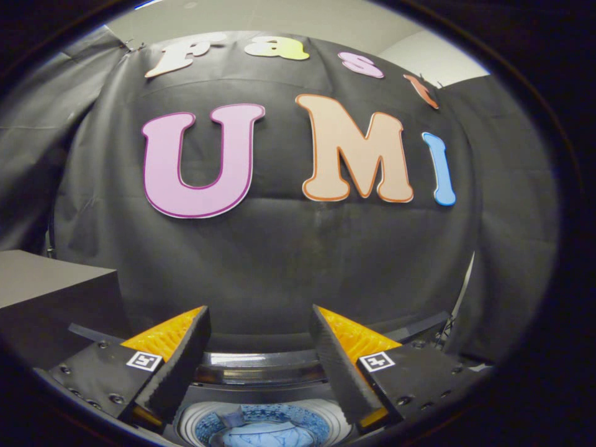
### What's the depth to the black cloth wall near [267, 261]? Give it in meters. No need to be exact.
0.41 meters

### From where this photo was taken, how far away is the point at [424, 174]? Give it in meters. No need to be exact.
0.52 meters

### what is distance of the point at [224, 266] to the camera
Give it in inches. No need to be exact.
16 inches

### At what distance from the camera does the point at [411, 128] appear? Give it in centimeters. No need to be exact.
51 centimeters

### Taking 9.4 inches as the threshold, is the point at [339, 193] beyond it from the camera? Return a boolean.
true

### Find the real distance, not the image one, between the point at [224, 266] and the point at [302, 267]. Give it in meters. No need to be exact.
0.17 meters

